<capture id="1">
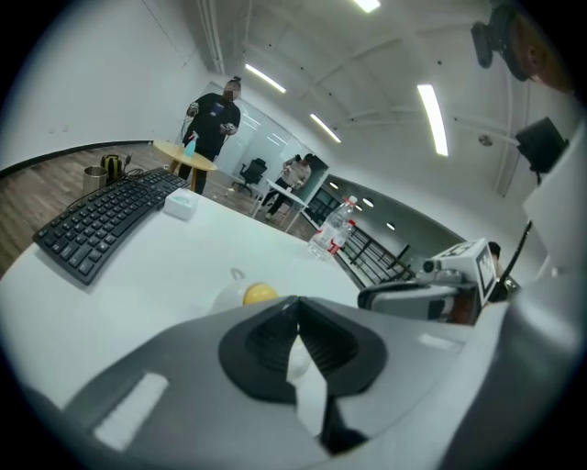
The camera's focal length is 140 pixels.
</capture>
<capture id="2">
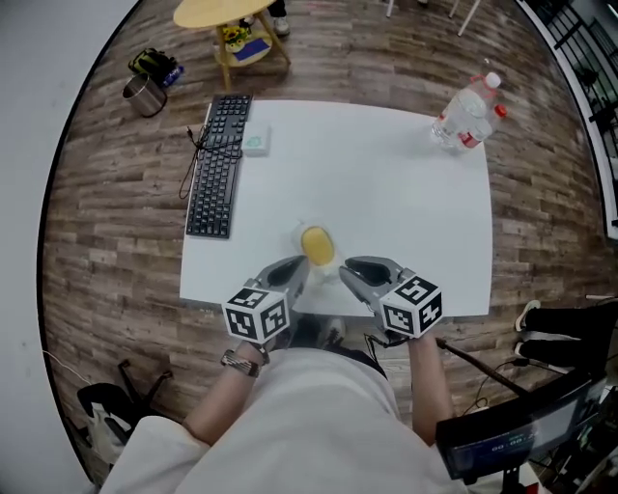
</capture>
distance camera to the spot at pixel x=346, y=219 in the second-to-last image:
0.6 meters
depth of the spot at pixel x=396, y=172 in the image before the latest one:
3.0 meters
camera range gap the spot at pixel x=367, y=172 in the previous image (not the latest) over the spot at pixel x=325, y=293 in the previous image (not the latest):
3.4 meters
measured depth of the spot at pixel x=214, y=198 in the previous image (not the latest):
2.2 meters
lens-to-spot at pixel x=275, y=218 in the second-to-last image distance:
3.3 meters
